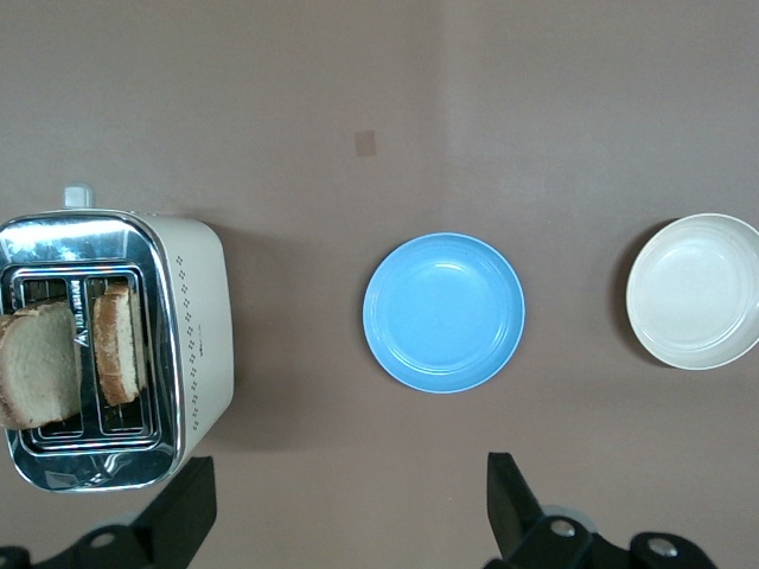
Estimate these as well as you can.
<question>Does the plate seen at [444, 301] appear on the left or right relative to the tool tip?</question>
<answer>Right</answer>
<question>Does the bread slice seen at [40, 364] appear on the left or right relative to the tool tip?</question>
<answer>Left</answer>
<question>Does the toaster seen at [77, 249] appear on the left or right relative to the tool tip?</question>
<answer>Left</answer>
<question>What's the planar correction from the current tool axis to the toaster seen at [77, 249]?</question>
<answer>Left 24.5 cm, then up 7.6 cm</answer>
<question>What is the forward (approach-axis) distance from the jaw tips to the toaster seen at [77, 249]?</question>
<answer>~22.3 cm</answer>
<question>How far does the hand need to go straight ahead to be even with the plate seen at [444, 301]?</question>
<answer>~41.3 cm</answer>
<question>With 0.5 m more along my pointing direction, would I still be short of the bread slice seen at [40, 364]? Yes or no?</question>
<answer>No</answer>
